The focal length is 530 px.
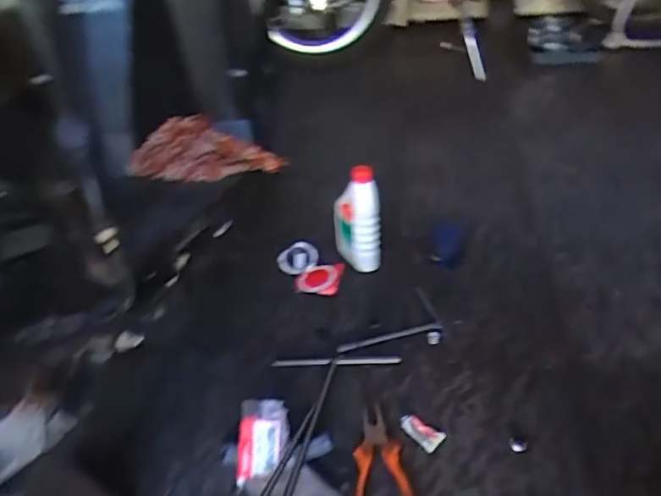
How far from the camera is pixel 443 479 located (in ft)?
2.11

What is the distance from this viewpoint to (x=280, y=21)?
1.89 m

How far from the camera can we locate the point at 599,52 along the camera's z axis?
1659 mm

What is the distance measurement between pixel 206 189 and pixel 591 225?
31.10 inches

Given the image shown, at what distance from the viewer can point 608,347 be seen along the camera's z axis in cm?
77.7

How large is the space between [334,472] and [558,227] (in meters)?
0.66

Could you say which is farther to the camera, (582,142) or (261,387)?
(582,142)

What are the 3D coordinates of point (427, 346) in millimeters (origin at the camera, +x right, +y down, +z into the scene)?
(148, 150, 812)

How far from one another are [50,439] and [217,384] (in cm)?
32.6

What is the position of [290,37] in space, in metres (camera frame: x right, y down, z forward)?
(-0.133, -0.701, 1.776)

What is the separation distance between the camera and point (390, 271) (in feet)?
3.08

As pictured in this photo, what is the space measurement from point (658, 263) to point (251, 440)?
2.328ft

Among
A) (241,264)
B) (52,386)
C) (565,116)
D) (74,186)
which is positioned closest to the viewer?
(74,186)

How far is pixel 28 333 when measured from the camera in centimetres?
43.3

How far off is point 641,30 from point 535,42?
0.34 meters

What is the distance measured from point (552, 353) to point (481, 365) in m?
0.11

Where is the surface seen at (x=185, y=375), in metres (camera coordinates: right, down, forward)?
(-0.222, 0.196, 0.819)

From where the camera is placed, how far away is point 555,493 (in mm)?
613

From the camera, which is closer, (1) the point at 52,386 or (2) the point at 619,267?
(1) the point at 52,386

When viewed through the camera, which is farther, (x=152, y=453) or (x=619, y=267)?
(x=619, y=267)

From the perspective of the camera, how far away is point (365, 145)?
1469mm

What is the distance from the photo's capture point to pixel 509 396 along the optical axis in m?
0.73

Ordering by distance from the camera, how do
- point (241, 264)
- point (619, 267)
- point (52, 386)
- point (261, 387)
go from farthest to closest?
point (241, 264) → point (619, 267) → point (261, 387) → point (52, 386)
